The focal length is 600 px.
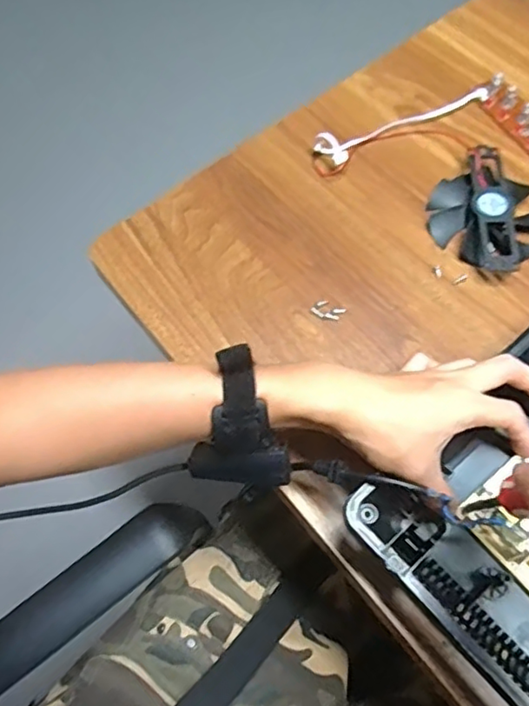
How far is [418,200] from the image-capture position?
57.5cm

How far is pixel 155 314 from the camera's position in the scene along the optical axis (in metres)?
0.526

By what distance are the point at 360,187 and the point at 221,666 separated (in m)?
0.461

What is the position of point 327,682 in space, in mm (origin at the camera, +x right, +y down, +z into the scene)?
(56, 297, 542)

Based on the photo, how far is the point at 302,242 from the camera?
0.561 meters

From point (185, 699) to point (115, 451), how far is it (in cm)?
26.4

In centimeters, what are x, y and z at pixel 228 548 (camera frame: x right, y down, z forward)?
(-3.7, 19.9, 60.8)

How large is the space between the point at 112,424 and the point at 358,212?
33.1 centimetres

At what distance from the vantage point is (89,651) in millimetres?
602

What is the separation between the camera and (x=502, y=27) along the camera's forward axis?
68.0 cm

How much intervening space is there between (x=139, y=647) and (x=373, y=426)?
14.04 inches

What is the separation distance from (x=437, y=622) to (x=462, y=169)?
40.8 cm

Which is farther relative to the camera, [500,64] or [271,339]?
[500,64]

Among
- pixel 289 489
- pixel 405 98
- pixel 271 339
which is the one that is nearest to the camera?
pixel 289 489

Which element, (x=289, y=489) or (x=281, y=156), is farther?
(x=281, y=156)

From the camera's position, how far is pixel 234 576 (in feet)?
1.948

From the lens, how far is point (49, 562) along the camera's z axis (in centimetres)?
51.5

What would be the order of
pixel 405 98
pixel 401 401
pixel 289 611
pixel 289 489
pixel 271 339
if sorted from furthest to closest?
pixel 405 98
pixel 289 611
pixel 271 339
pixel 289 489
pixel 401 401

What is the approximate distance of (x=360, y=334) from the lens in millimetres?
517

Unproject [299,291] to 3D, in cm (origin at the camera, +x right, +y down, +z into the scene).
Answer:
(3.0, -5.5, 53.4)

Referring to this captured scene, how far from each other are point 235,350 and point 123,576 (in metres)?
0.273

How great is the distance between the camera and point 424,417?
38.6cm
